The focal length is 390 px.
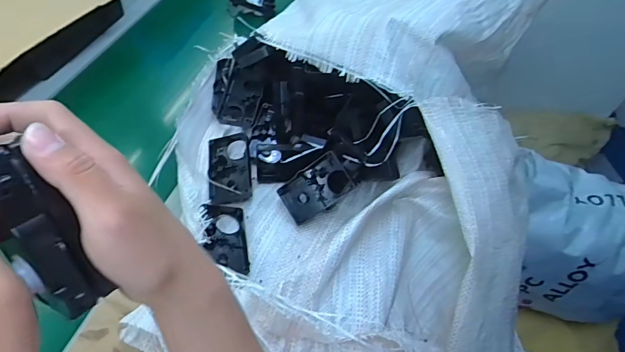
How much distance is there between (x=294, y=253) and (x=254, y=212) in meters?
0.084

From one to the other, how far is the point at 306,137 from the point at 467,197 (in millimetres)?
235

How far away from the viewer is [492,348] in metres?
0.466

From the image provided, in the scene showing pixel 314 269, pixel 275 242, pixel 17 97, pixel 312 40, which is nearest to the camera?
pixel 314 269

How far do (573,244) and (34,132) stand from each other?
2.951ft

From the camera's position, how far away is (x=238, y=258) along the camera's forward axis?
503 mm

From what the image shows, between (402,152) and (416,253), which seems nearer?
(416,253)

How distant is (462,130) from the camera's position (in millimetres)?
524

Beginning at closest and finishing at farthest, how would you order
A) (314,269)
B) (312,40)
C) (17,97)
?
1. (314,269)
2. (312,40)
3. (17,97)

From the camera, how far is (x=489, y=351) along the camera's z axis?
0.463 metres

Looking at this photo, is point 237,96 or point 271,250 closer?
point 271,250

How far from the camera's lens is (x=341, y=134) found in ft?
1.744

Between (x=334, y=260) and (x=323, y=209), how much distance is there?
91 mm

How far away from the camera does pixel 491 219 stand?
0.476 metres

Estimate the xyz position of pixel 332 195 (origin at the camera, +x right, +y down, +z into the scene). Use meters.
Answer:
(0.027, 0.027, 0.540)

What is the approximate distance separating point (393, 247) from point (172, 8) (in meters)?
0.804

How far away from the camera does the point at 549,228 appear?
0.791 m

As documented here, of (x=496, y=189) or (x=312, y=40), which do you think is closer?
(x=496, y=189)

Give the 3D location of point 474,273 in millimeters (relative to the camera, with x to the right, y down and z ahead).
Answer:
(185, 111, 449)

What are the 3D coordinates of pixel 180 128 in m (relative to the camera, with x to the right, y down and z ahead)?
(-0.201, -0.072, 0.598)

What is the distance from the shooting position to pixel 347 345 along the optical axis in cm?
44.2

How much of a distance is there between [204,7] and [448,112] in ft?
2.718

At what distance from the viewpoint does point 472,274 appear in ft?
1.469
